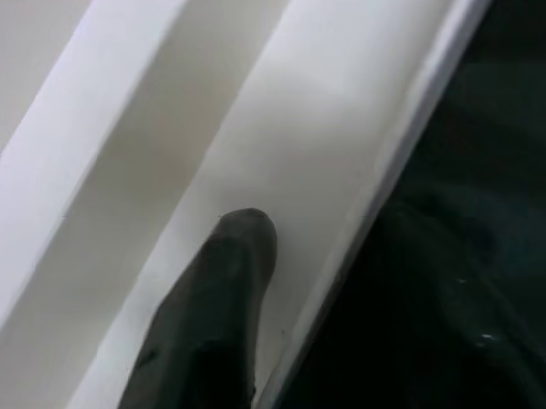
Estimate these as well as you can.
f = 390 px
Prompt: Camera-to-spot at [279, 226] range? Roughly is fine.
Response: 0.12 m.

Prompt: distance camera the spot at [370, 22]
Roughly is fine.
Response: 0.12 m.

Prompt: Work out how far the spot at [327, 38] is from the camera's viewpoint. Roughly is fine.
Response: 0.12 m.

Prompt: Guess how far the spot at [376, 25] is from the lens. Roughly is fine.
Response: 0.12 m.

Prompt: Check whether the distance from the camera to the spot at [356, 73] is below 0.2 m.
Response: Yes.

